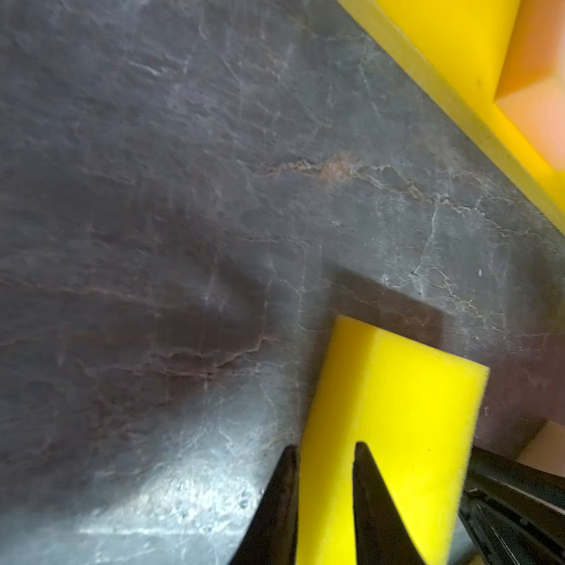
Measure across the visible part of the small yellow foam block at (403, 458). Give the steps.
Physical size: about 7.3 cm
Opposite edges: (303, 436), (465, 472)
Apparent size = sqrt((465 - 303)^2 + (472 - 436)^2) = 166 px
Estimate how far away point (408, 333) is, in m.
0.161
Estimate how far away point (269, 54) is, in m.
0.119
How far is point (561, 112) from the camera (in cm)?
16.0
